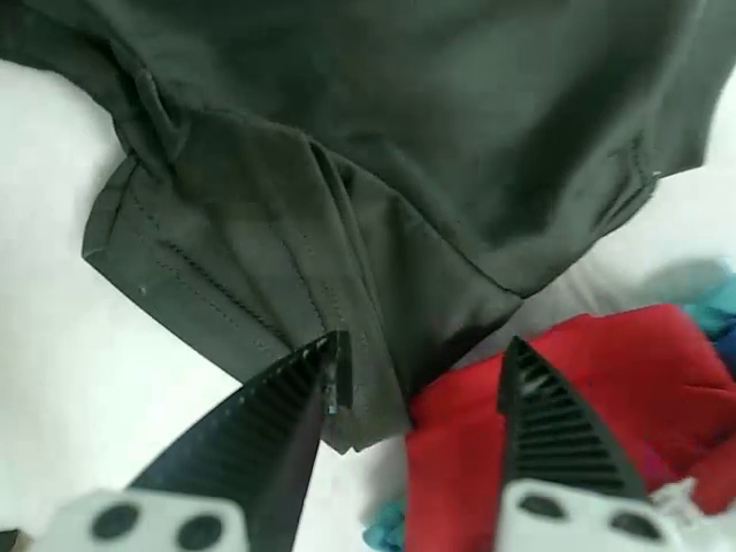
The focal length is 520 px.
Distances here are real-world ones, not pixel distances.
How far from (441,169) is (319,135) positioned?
0.04m

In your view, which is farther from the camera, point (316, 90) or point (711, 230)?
point (711, 230)

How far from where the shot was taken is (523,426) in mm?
94

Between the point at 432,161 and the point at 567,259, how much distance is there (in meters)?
0.06

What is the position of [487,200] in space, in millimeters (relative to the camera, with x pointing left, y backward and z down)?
(-36, -175, -26)

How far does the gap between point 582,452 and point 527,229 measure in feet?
0.33

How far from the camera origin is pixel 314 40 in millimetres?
154

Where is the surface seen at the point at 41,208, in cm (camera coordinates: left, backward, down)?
(10.0, -15.4, -2.0)

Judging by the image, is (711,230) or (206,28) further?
(711,230)

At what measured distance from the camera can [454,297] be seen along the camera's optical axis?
17.4 cm

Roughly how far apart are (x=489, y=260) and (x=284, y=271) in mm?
68

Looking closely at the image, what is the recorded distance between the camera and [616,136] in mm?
169

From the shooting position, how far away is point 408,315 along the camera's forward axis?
0.18 metres

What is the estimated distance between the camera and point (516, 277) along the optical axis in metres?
0.18

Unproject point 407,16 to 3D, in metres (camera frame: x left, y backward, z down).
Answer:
(-0.009, -0.157, -0.078)

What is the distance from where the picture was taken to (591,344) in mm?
154

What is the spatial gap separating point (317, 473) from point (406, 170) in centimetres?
11.2

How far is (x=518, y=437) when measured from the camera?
9.1 cm

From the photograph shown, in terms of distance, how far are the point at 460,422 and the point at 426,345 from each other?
30 millimetres

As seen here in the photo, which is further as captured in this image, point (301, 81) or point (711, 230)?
point (711, 230)

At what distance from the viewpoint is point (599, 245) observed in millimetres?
185
